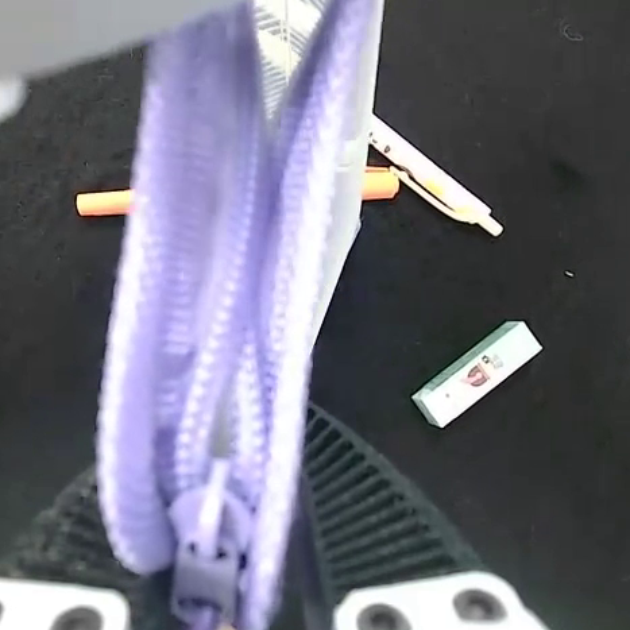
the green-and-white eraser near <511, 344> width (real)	0.021 meters
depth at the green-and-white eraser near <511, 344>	0.282 meters
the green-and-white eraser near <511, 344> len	0.062 meters
